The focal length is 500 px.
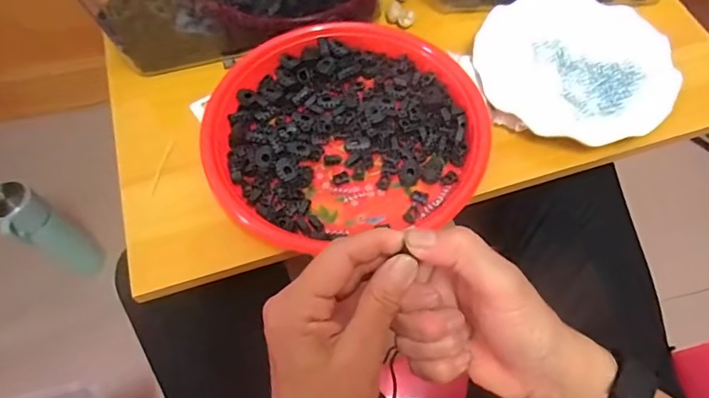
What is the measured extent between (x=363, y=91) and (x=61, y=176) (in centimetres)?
103.9

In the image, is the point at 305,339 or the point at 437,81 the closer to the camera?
the point at 305,339

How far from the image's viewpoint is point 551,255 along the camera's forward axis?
481mm

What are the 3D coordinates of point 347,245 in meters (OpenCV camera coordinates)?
(-0.003, 0.024, 0.260)

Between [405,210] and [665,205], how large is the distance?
88.1cm

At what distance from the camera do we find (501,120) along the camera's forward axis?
17.79 inches

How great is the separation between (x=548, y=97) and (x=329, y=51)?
0.214m

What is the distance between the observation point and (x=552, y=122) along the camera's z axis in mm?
462

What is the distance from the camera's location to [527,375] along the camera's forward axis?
0.865 feet

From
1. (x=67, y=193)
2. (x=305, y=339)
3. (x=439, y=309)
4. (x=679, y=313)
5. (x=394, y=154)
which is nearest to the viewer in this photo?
(x=305, y=339)

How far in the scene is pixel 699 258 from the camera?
3.335ft

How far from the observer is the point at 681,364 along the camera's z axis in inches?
16.33

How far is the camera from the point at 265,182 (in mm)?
429

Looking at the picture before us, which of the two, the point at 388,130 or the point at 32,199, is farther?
the point at 32,199

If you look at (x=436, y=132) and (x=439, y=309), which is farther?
(x=436, y=132)

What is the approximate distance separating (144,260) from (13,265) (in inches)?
35.44

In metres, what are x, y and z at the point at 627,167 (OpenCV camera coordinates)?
(0.593, -0.068, 1.079)

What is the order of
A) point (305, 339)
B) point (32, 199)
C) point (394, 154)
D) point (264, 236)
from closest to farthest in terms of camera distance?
point (305, 339) < point (264, 236) < point (394, 154) < point (32, 199)

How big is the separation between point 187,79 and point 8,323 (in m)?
0.834

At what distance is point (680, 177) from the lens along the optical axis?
103.0 cm

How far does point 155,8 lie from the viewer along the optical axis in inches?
18.32

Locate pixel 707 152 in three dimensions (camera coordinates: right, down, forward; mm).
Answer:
(726, -95, 1015)

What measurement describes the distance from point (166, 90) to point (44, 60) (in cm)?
77.2
